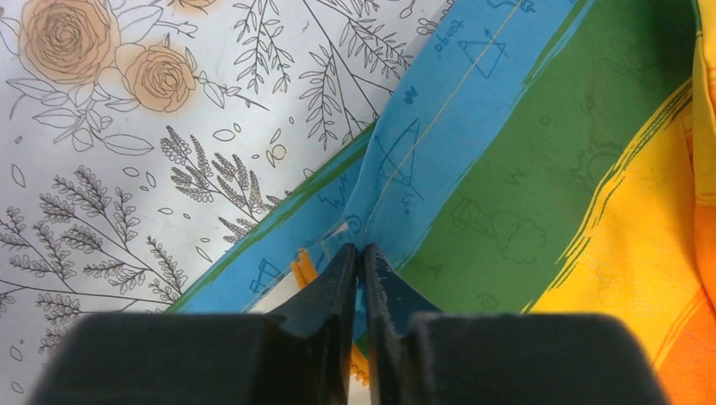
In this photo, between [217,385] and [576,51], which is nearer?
[217,385]

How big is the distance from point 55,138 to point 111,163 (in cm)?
2.5

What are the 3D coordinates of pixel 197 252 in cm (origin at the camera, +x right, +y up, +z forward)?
(-6.9, -1.9, 15.3)

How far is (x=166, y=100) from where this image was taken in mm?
148

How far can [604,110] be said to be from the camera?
0.471 ft

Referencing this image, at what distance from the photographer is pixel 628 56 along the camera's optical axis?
0.142m

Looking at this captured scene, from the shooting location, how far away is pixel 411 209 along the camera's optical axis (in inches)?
5.85

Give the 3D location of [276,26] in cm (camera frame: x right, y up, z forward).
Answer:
(-3.4, 7.3, 14.7)

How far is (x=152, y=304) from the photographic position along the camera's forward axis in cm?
15.5

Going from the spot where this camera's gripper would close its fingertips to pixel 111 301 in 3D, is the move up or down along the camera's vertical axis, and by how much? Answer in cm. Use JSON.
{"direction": "down", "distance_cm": 2.2}

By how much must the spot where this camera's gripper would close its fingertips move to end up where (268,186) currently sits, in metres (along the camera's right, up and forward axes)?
(-0.038, 0.026, 0.002)

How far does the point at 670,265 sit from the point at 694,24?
9.4 cm

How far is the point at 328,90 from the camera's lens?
5.85 inches

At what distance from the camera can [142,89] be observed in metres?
0.148

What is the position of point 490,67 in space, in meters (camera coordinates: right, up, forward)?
(0.051, 0.054, 0.142)

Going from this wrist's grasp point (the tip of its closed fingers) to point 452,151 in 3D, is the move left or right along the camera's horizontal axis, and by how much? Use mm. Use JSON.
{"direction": "right", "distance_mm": 37}

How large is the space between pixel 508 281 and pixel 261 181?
0.109 m

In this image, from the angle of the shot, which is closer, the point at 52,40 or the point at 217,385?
the point at 217,385

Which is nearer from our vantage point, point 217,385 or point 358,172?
point 217,385

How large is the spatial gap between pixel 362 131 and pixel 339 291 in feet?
0.251

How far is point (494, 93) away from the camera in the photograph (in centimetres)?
14.3

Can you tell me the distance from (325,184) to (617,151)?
0.390ft

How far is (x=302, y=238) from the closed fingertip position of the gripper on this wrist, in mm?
24

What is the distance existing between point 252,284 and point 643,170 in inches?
6.58

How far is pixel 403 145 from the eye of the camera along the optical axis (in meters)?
0.146
